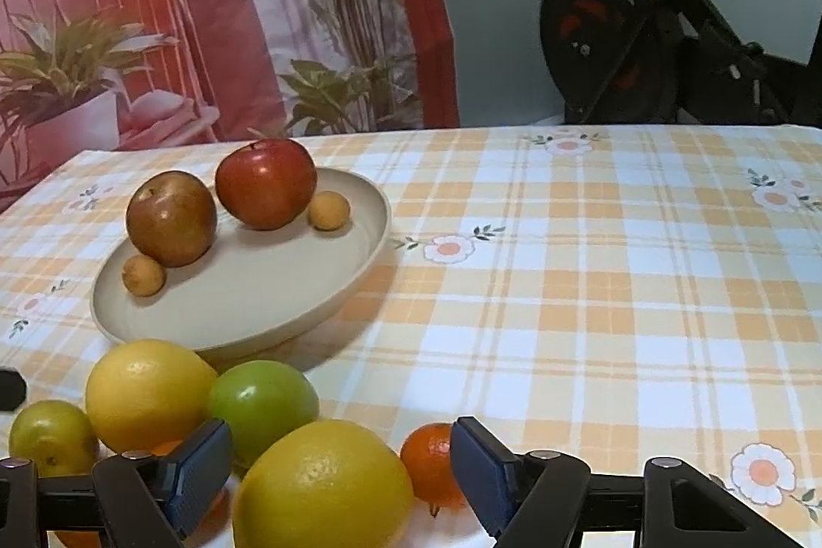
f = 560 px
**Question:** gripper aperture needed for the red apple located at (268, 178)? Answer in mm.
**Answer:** Just about 67 millimetres.

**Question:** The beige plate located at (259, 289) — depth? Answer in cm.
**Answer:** Roughly 33.6 centimetres.

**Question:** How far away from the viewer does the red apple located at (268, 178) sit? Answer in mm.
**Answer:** About 356 millimetres from the camera.

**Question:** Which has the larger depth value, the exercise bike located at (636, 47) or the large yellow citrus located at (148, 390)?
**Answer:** I'd go with the exercise bike.

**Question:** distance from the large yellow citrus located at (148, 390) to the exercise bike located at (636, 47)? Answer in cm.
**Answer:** Looks like 127.2 centimetres.

